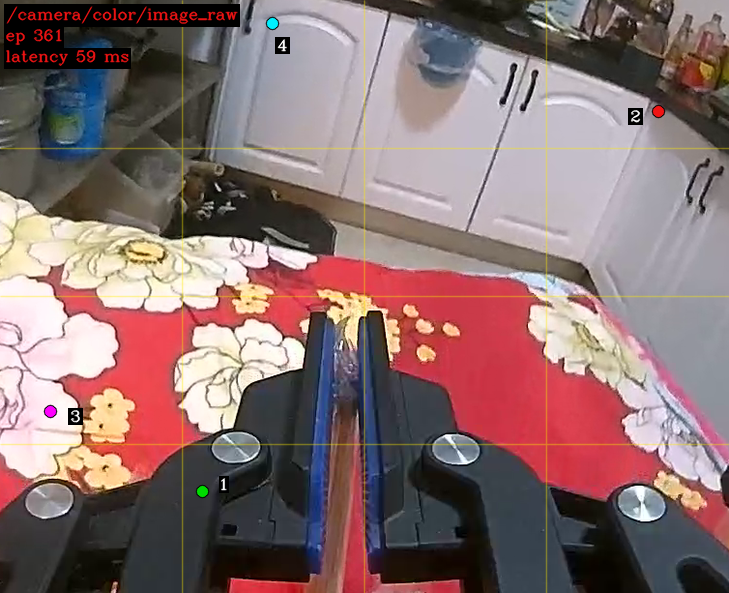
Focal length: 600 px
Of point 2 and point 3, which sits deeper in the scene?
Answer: point 2
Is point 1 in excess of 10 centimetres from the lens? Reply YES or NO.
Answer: NO
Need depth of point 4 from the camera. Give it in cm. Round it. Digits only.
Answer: 151
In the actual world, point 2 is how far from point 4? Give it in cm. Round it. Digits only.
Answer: 114
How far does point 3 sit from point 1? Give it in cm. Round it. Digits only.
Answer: 31
